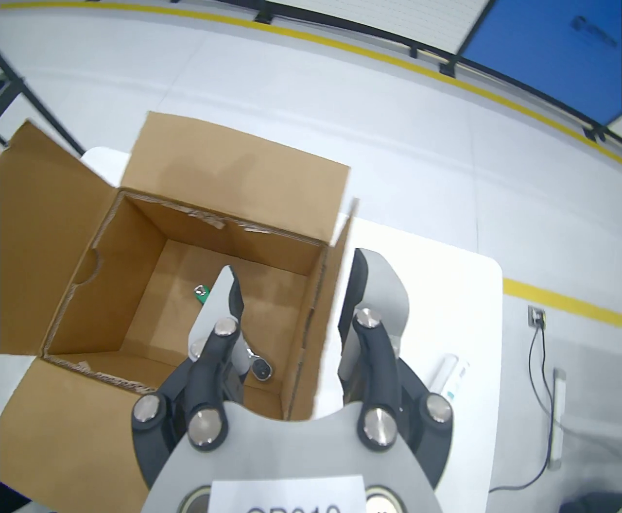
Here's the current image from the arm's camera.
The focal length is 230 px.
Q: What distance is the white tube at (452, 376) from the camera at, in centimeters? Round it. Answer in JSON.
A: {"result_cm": 41}
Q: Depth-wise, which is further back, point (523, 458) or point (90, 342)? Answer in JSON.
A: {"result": "point (523, 458)"}
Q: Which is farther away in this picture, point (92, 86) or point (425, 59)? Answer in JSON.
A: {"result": "point (425, 59)"}
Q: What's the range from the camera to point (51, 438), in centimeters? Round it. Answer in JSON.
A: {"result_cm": 22}
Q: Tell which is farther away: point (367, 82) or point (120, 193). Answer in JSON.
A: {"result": "point (367, 82)"}
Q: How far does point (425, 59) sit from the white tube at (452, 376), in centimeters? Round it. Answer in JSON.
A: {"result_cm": 241}
